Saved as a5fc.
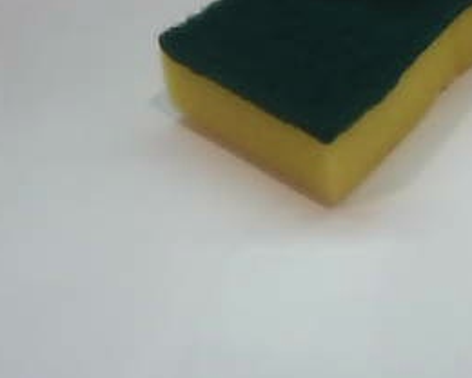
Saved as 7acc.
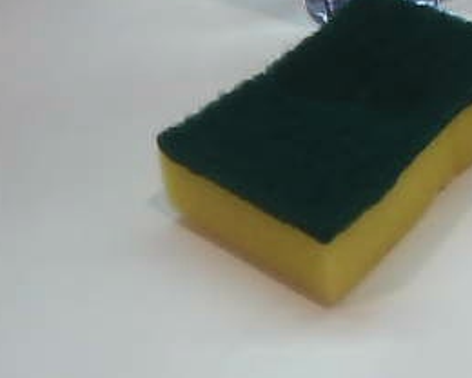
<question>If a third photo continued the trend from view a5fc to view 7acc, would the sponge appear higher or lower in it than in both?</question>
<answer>lower</answer>
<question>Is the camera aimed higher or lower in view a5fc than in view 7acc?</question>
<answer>lower</answer>
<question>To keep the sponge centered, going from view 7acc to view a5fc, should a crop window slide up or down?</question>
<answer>up</answer>
